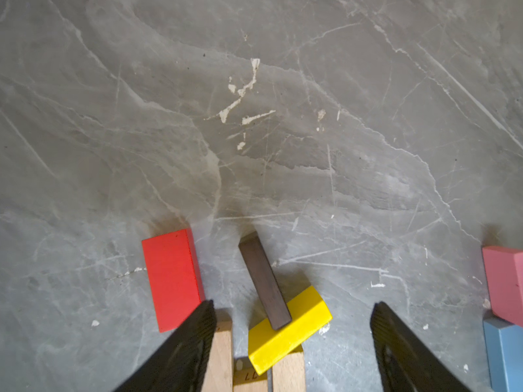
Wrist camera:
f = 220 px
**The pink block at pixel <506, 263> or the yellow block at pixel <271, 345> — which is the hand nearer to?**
The yellow block

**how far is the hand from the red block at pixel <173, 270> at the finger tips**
9.9 cm

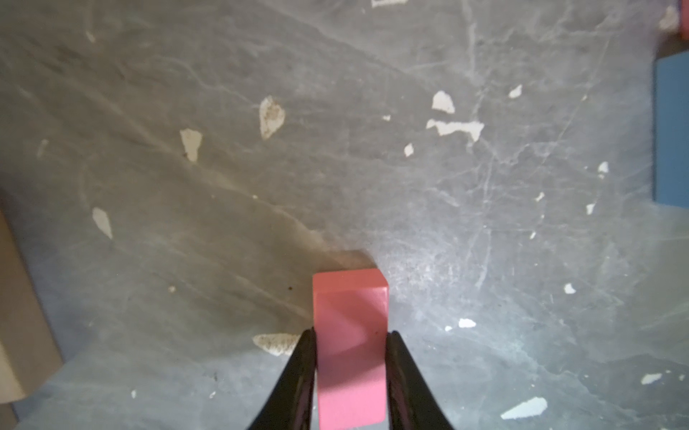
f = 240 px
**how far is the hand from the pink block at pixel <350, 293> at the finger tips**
2.3 cm

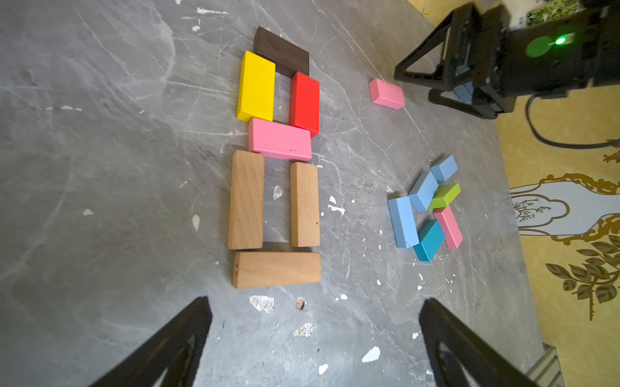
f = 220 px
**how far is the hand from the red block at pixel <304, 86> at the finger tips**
20.2 cm

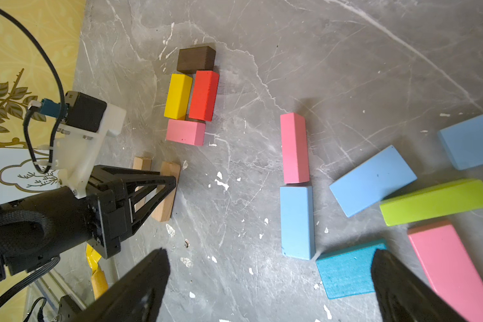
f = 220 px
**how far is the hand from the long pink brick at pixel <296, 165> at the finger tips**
10.6 cm

